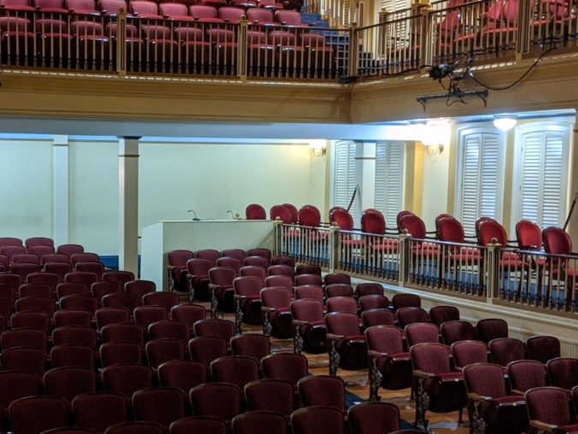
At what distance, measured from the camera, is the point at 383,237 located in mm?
15050

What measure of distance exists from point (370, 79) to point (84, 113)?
16.1 ft

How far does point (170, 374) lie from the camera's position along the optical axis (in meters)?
9.18

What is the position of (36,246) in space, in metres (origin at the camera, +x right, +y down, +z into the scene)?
(-4.68, 0.54, 17.22)

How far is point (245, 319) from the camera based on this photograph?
550 inches

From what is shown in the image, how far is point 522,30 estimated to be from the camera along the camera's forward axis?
44.7 ft

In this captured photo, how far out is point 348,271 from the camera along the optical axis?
52.0ft

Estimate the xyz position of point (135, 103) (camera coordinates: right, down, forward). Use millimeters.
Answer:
(-2448, -1805, 15087)

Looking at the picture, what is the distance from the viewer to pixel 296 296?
13426mm

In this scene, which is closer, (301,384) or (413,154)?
(301,384)

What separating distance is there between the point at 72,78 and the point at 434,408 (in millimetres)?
7719

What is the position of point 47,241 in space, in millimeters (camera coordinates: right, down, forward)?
(-4434, 437, 17104)

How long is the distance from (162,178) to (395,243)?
8076 millimetres

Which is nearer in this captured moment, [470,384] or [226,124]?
[470,384]

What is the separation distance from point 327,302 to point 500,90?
3900mm

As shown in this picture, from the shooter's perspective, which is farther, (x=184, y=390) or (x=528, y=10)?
(x=528, y=10)

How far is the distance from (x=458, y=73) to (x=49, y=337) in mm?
7384

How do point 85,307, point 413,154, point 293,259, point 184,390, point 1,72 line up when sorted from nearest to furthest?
point 184,390, point 85,307, point 1,72, point 293,259, point 413,154

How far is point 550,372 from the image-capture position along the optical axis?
10.5m

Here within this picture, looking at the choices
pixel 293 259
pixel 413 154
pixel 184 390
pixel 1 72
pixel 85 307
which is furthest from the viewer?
pixel 413 154

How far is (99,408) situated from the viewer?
25.7 ft

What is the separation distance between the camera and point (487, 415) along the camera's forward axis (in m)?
9.54

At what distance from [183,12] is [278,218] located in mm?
4365
